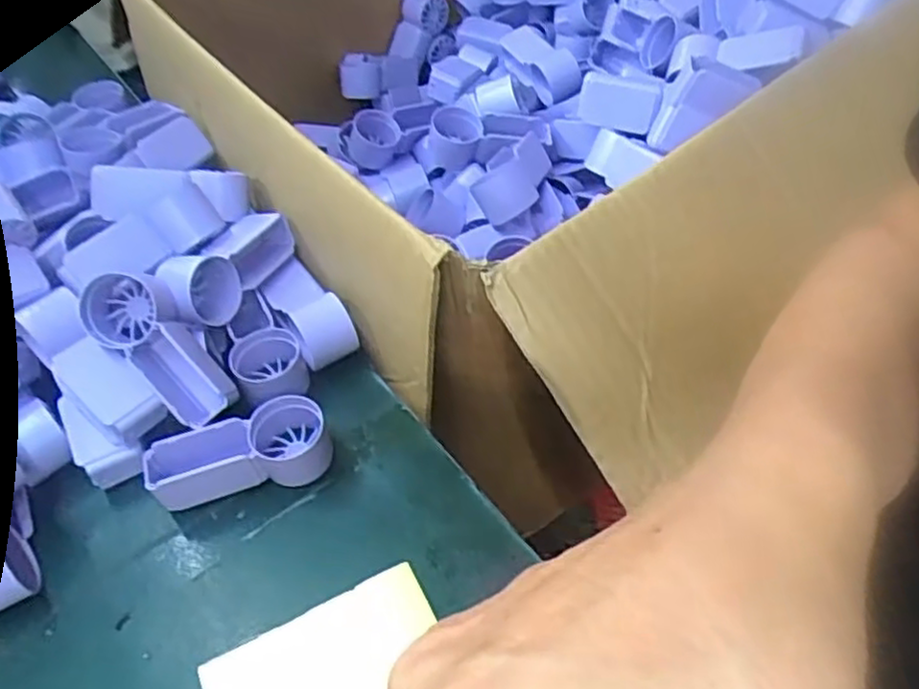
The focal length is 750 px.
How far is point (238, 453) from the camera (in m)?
0.380
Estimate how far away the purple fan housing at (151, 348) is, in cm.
40.2
